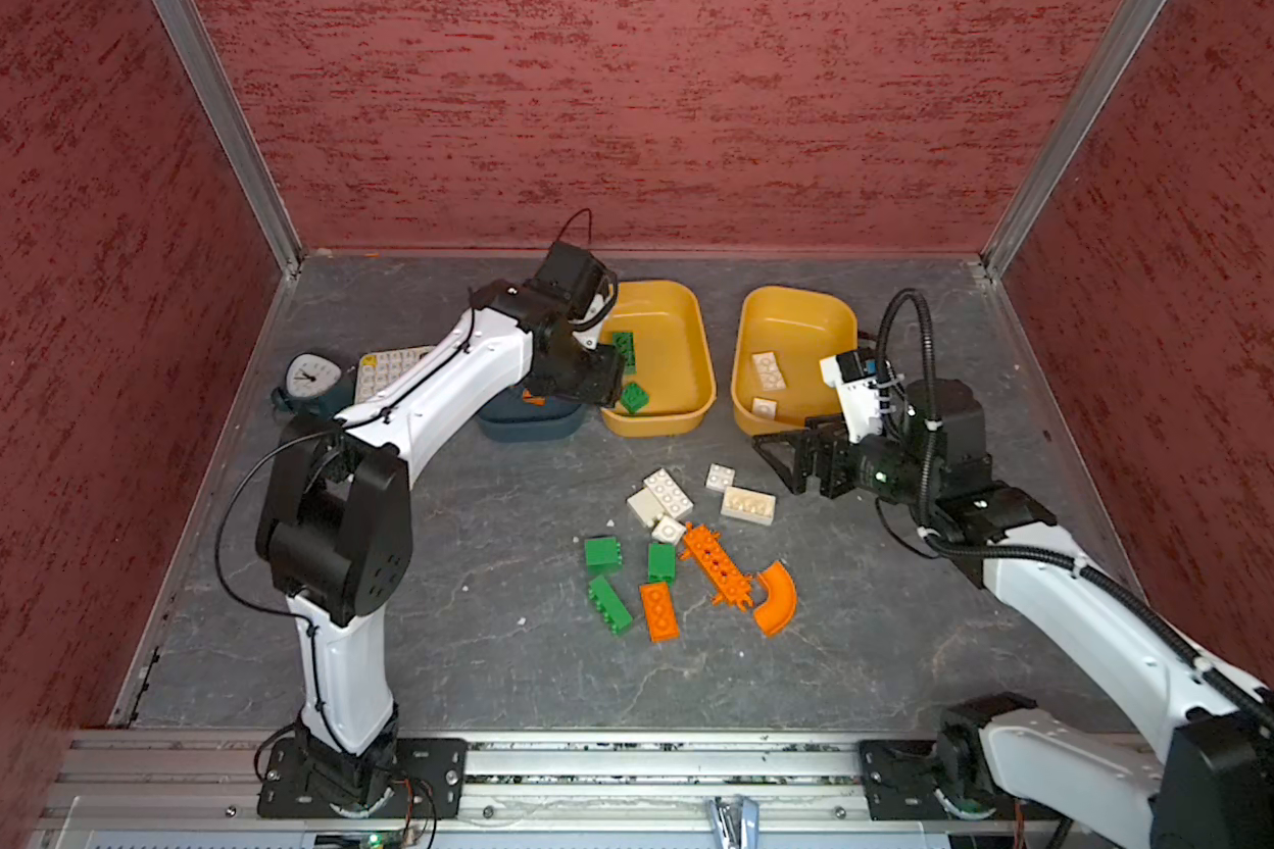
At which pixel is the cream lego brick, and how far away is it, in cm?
(771, 375), 107.3 cm
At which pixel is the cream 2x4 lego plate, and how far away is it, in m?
(756, 507), 0.946 m
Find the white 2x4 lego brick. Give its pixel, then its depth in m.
(660, 484), 0.959 m
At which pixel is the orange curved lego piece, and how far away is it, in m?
(775, 615), 0.857 m
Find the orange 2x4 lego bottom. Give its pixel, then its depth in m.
(659, 616), 0.856 m
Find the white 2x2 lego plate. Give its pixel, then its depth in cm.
(773, 378), 106.8 cm
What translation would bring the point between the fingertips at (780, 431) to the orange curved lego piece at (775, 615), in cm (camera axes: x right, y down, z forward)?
-0.2, 21.7, 1.9
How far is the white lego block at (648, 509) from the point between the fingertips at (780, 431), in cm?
21.1
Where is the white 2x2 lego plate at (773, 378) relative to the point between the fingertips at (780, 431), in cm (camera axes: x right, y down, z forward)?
4.2, -4.4, 23.0
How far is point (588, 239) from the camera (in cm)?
125.5
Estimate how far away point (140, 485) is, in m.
0.881
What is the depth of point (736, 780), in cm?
76.6
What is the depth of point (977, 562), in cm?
60.4
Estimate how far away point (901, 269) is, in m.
1.248
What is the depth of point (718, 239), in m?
1.272
